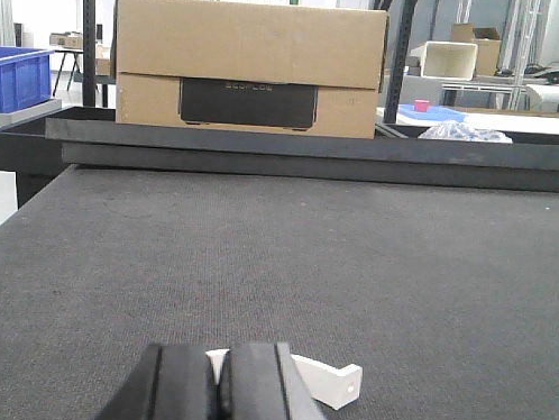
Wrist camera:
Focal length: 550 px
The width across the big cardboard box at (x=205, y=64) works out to 20.7 centimetres.
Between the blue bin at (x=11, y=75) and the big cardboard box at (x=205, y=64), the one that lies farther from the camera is the blue bin.
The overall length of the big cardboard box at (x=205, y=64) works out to 45.3 centimetres.
